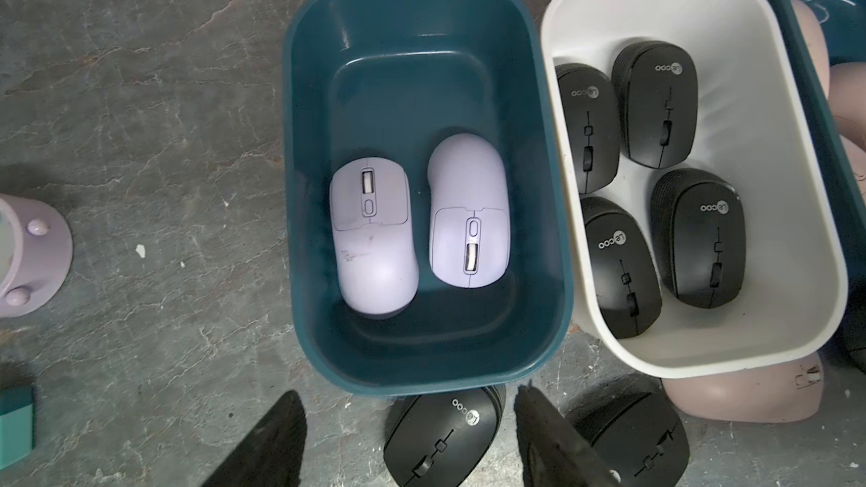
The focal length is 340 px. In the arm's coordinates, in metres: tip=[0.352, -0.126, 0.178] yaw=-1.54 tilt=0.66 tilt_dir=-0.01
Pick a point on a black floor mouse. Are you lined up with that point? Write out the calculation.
Black floor mouse: pixel (439, 442)
Spot straight below the gripper: (405, 340)
Gap right in the picture ~ 0.021 m
Gap up in the picture ~ -0.058 m
Picture right, in the arm's axes = (cos(yaw), sin(yaw)) = (cos(-1.54), sin(-1.54)) = (0.031, -1.000)
Picture up, in the arm's axes = (-sin(yaw), cos(yaw)) = (1.000, 0.031)
Move = gap right * picture right + gap up * picture up = 0.021 * (0.031, -1.000) + (-0.058) * (1.000, 0.031) = (-0.057, -0.023) m
Goal = tip + move = (0.352, -0.126) + (-0.057, -0.023) = (0.295, -0.149) m
Length of the move = sqrt((-0.057)**2 + (-0.023)**2) = 0.061 m
Lined up (within 0.02 m)? 0.061 >= 0.02, so no
